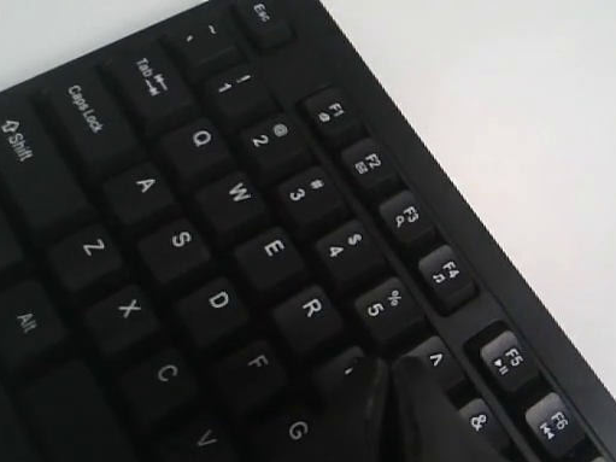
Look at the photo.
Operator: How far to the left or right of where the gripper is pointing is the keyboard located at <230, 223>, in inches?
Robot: 1.6 left
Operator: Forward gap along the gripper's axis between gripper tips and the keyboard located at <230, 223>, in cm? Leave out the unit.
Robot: 5.3
